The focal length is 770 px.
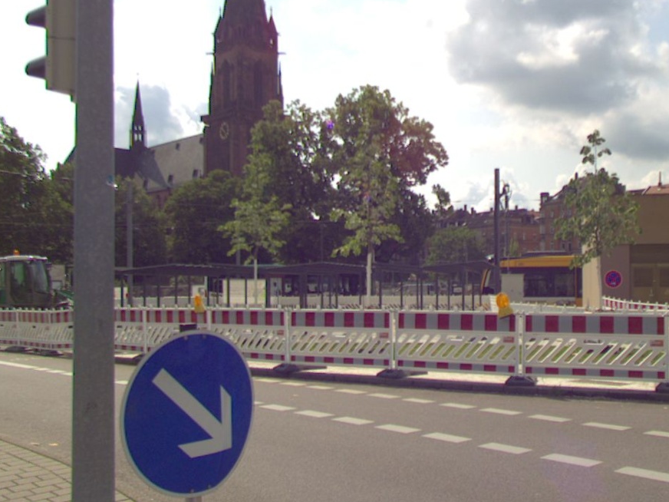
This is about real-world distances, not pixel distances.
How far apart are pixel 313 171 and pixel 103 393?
6838 centimetres

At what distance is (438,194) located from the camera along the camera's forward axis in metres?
73.6

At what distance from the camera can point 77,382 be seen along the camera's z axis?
13.2m

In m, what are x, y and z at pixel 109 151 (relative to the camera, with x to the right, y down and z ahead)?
(-1.10, -0.47, 3.89)

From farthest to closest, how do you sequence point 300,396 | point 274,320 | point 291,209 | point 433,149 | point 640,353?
point 433,149
point 291,209
point 640,353
point 274,320
point 300,396

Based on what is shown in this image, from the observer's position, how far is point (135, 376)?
1437cm

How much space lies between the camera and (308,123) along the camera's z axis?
252ft

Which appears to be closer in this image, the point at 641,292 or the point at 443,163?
the point at 641,292

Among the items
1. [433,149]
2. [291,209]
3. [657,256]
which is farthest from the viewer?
[433,149]

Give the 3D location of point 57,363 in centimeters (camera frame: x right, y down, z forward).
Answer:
(-624, 250, 1802)

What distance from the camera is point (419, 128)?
75.0m

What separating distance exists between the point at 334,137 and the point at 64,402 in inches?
2510

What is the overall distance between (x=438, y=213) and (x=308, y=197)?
42.1ft

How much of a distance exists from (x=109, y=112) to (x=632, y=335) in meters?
8.77

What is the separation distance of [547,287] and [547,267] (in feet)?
3.21

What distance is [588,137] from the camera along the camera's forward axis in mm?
19462

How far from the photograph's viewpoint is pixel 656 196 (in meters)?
25.4

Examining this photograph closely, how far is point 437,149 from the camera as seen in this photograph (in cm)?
7063

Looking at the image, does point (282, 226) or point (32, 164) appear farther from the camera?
point (32, 164)

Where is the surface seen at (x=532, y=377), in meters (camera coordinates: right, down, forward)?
(3.37, 2.08, 12.71)

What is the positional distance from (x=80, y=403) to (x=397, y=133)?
6705cm

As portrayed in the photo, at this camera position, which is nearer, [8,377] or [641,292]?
[8,377]

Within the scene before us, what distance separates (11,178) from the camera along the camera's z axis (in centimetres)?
7846
